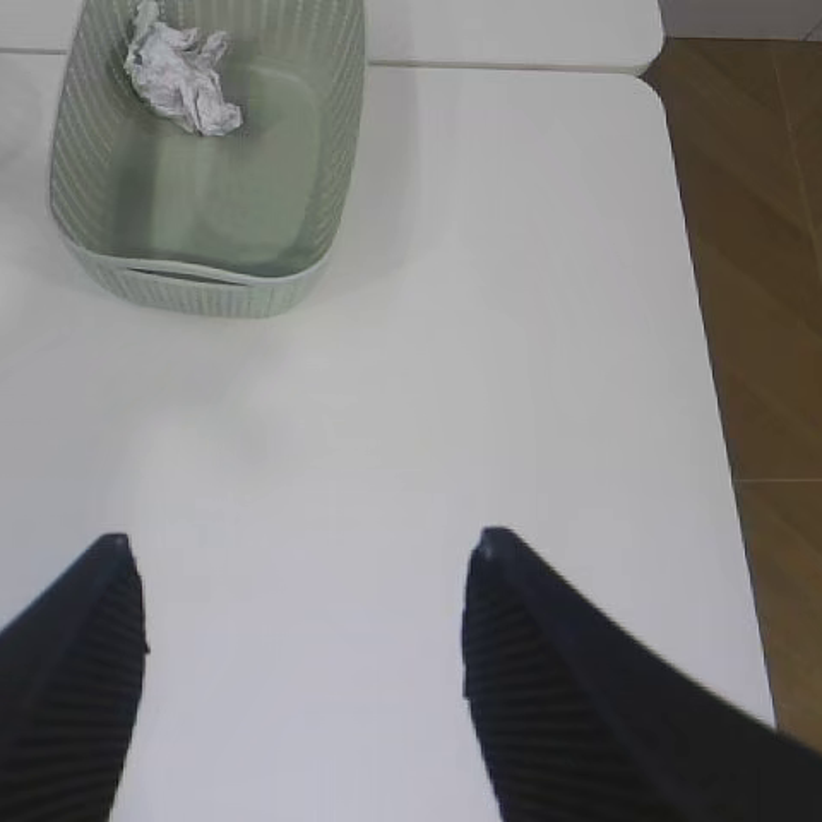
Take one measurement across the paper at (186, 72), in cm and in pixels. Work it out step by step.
True size ≈ 5.5 cm
Opposite edges: (166, 118), (201, 39)
Apparent size = √((201 − 166)² + (118 − 39)²) = 86 px
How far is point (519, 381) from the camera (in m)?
0.506
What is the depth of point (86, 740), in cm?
9.1
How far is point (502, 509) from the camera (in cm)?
48.2
